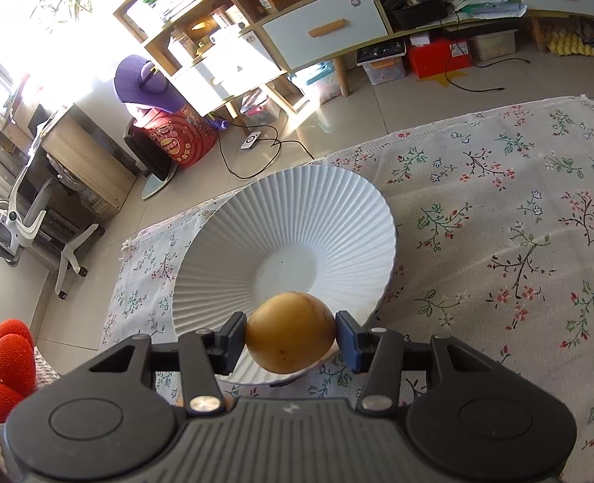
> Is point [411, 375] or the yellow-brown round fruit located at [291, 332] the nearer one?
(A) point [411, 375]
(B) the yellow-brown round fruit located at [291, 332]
B
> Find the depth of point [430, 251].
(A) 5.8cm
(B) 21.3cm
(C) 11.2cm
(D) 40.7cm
B
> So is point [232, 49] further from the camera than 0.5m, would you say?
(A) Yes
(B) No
A
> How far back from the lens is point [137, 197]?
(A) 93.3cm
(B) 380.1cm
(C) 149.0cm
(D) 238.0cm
C
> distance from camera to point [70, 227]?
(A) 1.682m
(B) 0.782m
A
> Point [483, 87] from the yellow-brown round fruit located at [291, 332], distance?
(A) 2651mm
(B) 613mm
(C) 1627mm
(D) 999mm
D
